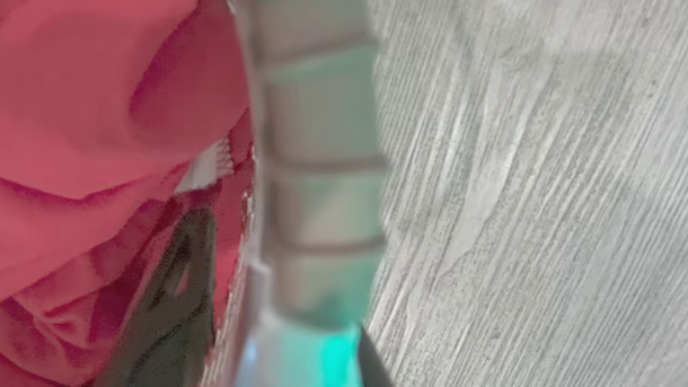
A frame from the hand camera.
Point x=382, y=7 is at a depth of 224 mm.
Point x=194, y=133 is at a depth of 112 mm.
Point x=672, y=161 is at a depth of 251 mm.
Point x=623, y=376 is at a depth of 288 mm.
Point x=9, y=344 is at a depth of 160 mm.
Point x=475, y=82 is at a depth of 236 mm.
